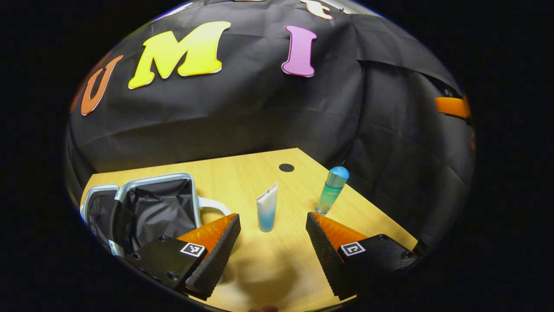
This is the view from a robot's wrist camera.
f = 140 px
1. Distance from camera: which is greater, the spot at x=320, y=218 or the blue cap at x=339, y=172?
The blue cap at x=339, y=172
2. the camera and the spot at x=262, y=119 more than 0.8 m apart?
No
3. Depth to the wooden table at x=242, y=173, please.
0.41 m
